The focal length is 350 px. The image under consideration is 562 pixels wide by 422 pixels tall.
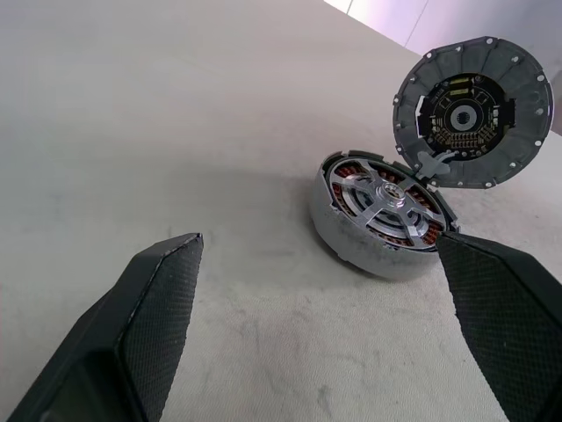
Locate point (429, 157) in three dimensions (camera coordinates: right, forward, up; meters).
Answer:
(0.098, 0.232, 0.038)

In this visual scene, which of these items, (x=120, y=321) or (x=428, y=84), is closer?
(x=120, y=321)

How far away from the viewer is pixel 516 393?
7.1 centimetres

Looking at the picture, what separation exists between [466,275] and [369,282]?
13.8cm

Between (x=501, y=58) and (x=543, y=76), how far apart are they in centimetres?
2.3

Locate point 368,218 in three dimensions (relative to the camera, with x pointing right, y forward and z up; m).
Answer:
(0.051, 0.209, -0.002)

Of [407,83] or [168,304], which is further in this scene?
[407,83]

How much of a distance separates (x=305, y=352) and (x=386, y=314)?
2.41 inches

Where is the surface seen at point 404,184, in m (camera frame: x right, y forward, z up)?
(0.083, 0.239, 0.021)

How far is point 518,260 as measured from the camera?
0.075m

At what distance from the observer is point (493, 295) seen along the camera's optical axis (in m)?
0.073

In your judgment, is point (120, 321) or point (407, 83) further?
point (407, 83)

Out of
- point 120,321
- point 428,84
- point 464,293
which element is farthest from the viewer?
point 428,84

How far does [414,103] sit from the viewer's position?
227 mm

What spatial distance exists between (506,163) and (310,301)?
14.1cm

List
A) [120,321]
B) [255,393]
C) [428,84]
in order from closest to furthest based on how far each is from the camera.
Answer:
[120,321], [255,393], [428,84]

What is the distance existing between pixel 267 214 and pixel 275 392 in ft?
0.377

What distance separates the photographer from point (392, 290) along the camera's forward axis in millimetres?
223

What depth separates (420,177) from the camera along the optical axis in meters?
0.243

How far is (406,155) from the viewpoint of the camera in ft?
0.814

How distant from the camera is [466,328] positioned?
88mm

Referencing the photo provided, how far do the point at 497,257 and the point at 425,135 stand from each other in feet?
0.576

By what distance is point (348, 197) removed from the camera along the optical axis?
0.717 ft
